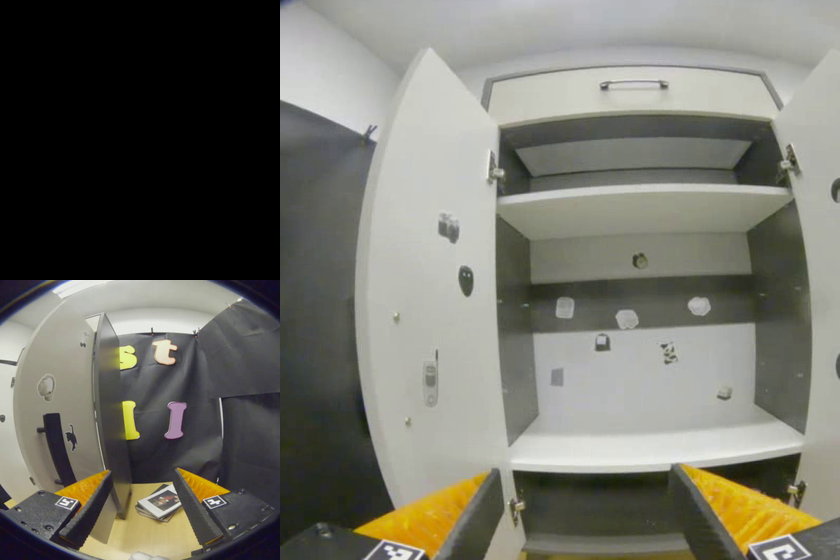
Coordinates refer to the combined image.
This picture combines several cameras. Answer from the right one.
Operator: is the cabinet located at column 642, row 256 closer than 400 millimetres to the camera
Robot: no
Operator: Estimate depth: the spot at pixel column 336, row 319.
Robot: Depth: 863 millimetres.
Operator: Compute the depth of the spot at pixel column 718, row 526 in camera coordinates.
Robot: Around 70 millimetres.
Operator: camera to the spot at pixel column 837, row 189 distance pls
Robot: 293 millimetres, roughly.
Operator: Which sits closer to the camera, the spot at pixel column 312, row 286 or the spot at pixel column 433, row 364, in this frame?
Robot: It's the spot at pixel column 433, row 364.
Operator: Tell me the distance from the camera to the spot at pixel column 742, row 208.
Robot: Maybe 515 millimetres.
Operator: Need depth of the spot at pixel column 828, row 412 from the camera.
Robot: Its depth is about 306 millimetres.
